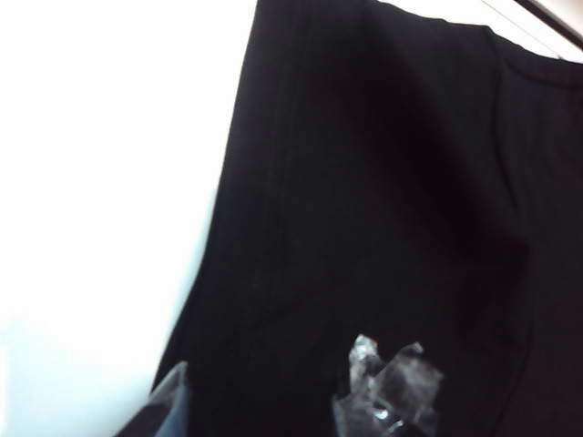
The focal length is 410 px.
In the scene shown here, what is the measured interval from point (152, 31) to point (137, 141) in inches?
1.46

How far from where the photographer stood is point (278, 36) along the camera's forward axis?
153 mm

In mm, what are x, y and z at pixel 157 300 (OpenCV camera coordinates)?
(-39, 22, 114)

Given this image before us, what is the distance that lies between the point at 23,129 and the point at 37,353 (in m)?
0.057

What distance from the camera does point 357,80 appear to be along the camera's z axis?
0.540 feet

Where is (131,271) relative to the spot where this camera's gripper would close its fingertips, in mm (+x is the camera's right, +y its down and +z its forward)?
(-36, -24, 18)

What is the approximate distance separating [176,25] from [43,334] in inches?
3.89

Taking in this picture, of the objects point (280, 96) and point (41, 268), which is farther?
point (280, 96)

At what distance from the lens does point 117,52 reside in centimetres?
12.3

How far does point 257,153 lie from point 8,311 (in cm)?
8.1

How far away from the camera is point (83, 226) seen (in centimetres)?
11.0

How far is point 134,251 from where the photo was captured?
0.114m

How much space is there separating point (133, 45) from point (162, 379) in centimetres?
9.7

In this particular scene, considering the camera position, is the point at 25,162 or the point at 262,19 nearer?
the point at 25,162

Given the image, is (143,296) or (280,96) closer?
(143,296)

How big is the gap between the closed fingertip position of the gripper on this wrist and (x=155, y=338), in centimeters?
3.4

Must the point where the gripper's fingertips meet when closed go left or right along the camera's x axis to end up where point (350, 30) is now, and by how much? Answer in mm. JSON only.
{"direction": "right", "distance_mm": 30}

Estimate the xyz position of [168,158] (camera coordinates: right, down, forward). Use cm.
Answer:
(-3.9, -1.8, 12.4)

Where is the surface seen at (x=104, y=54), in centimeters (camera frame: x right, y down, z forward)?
(-5.7, -4.8, 12.1)

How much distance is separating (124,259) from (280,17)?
10.5 cm

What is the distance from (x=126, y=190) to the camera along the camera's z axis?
11.6 cm

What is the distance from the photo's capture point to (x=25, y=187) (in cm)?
10.5

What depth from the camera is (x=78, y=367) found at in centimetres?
10.2

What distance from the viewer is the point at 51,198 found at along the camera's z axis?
0.108 m
